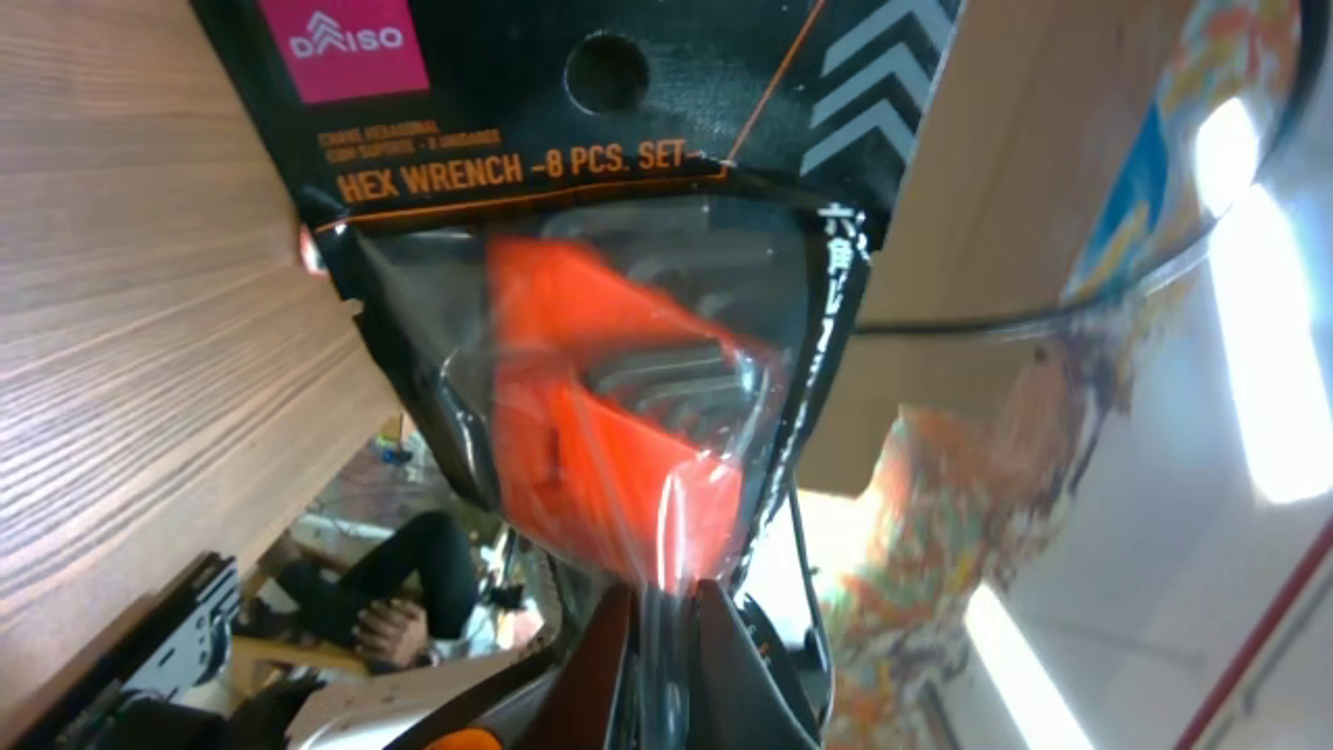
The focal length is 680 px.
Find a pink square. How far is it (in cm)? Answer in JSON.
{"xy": [344, 40], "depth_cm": 7.9}
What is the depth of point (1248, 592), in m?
1.972
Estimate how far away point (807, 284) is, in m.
0.098
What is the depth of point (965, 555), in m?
2.667
